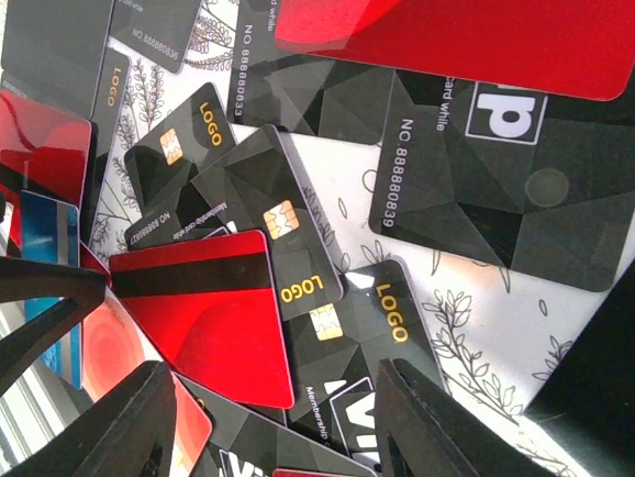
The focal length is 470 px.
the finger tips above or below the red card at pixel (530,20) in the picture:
below
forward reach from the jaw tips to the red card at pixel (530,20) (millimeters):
35
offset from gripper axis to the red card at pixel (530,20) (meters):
0.051 to the right, 0.067 up
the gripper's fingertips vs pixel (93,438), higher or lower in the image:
higher
